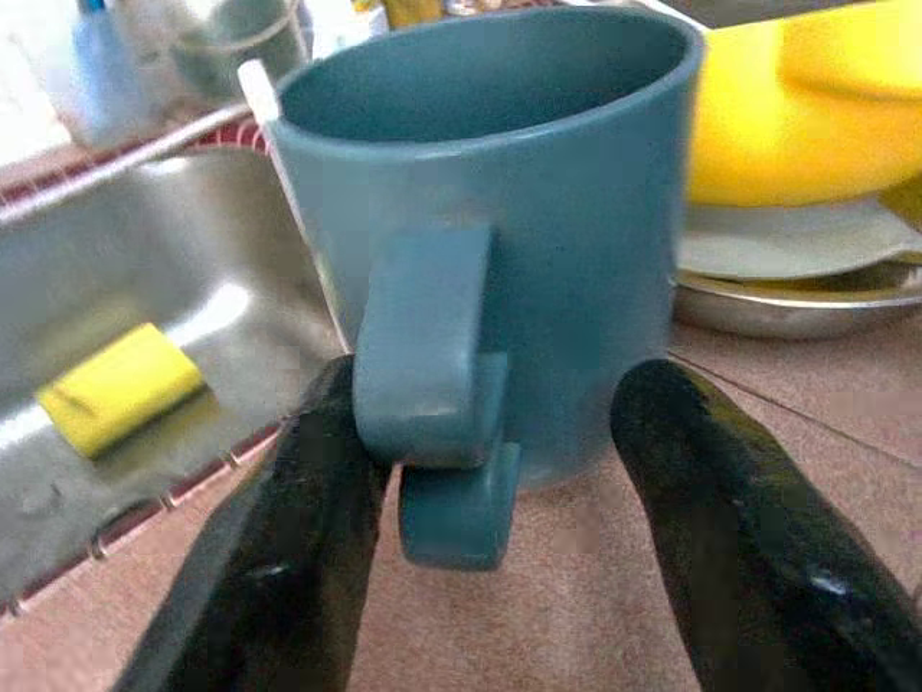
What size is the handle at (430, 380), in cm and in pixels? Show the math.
Real span ≈ 5.1 cm
Endpoints: (413, 233), (452, 566)
Span in the image = √((452 - 413)² + (566 - 233)²) = 335 px
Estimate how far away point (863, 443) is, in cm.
14.8
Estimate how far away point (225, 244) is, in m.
0.46
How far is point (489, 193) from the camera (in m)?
0.08
